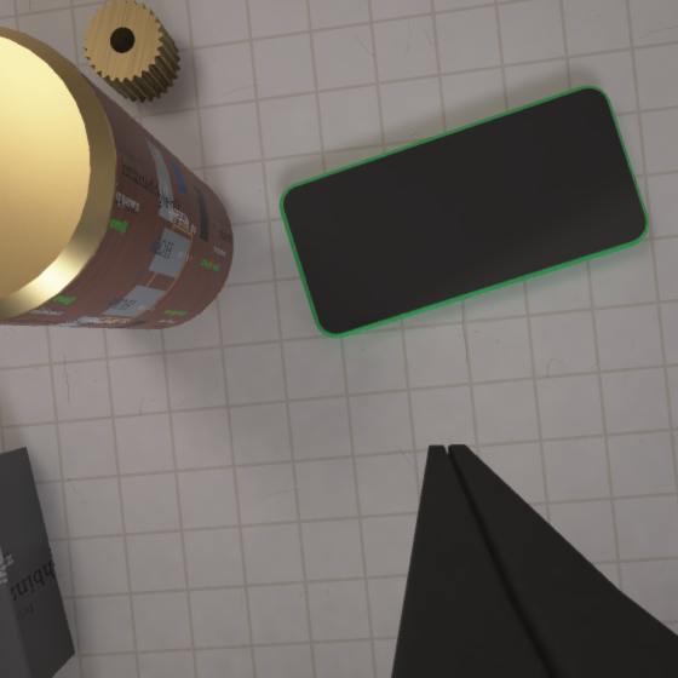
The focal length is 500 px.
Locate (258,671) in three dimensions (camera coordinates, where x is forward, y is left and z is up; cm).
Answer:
(22.8, 3.6, -15.0)

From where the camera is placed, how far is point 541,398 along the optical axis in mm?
218

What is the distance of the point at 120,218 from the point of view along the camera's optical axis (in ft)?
0.418

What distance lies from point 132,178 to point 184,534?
16.5 centimetres

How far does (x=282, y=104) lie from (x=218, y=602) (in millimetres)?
227

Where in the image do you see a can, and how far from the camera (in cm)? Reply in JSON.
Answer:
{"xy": [96, 207], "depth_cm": 12.0}

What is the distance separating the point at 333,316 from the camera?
0.217 m

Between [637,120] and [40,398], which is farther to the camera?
[40,398]

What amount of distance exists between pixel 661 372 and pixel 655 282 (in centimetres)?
3.8

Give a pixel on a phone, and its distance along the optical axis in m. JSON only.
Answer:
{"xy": [464, 212], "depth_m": 0.212}

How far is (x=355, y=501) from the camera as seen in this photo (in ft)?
0.736

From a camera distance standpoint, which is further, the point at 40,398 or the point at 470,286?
the point at 40,398

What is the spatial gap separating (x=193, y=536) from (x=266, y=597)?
43 mm

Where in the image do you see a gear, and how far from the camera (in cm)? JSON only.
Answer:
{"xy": [142, 62], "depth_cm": 21.1}

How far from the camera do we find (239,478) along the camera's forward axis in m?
0.228

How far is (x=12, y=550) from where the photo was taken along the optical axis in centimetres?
21.3

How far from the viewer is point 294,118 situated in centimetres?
22.6

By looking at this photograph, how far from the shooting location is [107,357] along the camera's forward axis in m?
0.233

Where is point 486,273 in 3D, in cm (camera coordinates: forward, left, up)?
(21.2, -6.2, 2.8)
